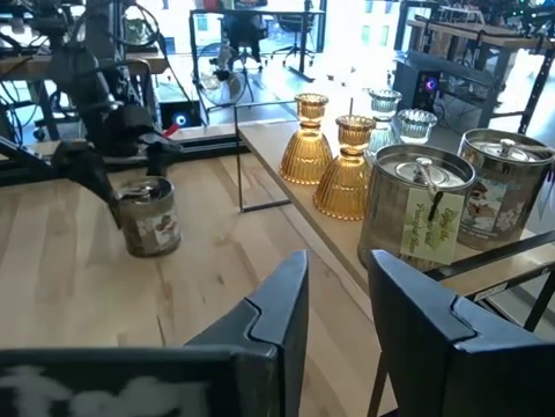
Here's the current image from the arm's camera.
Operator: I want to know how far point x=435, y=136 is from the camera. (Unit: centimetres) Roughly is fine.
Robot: Point x=435, y=136 sits 322 cm from the camera.
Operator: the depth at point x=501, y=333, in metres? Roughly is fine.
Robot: Point x=501, y=333 has a depth from the camera of 0.06 m.
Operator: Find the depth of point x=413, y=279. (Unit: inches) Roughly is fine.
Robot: From where the picture was taken, point x=413, y=279 is about 3 in away.
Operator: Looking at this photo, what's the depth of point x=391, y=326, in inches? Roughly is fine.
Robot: Along the camera's viewing axis, point x=391, y=326 is 3 in out.
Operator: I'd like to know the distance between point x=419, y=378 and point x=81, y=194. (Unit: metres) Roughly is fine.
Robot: The distance from point x=419, y=378 to point x=81, y=194 is 0.71 m.
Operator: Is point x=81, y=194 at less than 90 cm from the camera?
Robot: yes
